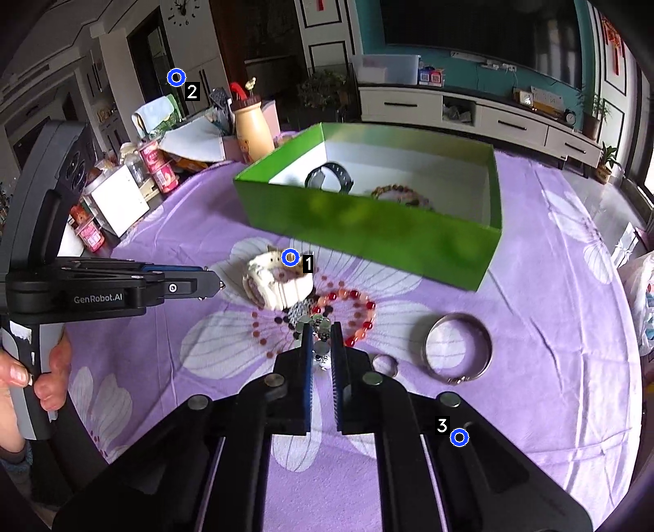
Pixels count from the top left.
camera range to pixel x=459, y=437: 5 centimetres
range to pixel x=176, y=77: 202 centimetres
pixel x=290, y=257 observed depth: 24 centimetres
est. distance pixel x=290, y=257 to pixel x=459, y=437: 22 centimetres
